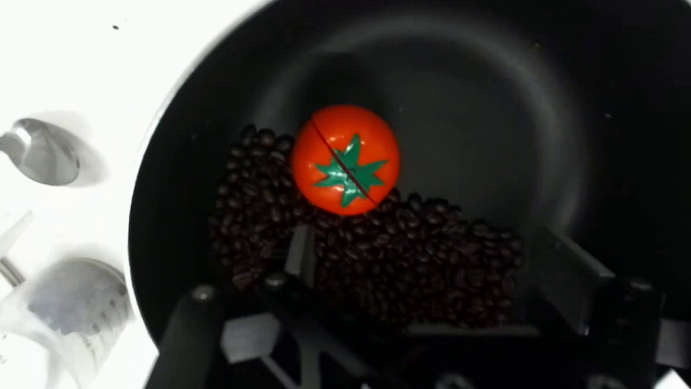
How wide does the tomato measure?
approximately 5.6 cm
